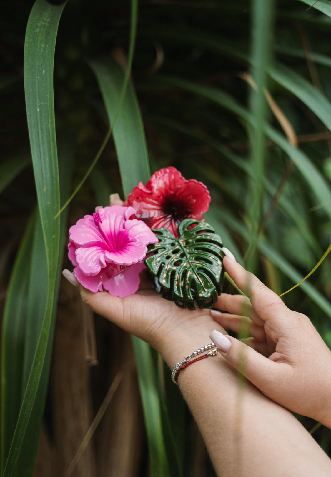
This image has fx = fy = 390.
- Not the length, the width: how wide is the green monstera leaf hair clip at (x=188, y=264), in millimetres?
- around 67 millimetres
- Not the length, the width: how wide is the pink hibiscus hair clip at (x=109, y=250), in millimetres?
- around 79 millimetres
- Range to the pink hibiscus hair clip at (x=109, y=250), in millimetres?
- around 357 millimetres
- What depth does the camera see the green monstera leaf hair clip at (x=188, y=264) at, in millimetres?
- around 350 millimetres
